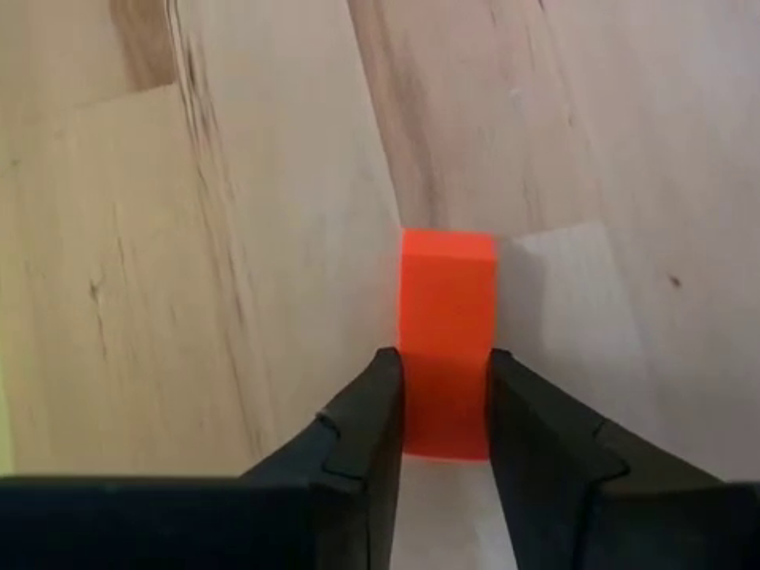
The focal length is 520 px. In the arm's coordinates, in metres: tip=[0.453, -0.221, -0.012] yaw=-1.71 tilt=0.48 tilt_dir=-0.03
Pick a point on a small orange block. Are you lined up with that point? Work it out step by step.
Small orange block: pixel (447, 309)
Spot straight below the gripper: (453, 378)
Offset right in the image ≈ -0.001 m
Offset up in the image ≈ 0.013 m
Image right, in the arm's axes = (cos(yaw), sin(yaw)) = (cos(-1.71), sin(-1.71)) = (-0.139, -0.990)
Image up, in the arm's axes = (-sin(yaw), cos(yaw)) = (0.990, -0.139)
Move = offset right × image right + offset up × image up = -0.001 × (-0.139, -0.990) + 0.013 × (0.990, -0.139) = (0.013, -0.001) m
Target = tip + move = (0.453, -0.221) + (0.013, -0.001) = (0.466, -0.222) m
Length of the move = √(0.013² + (-0.001)²) = 0.013 m
Lined up (within 0.02 m)? 0.013 < 0.02, so yes
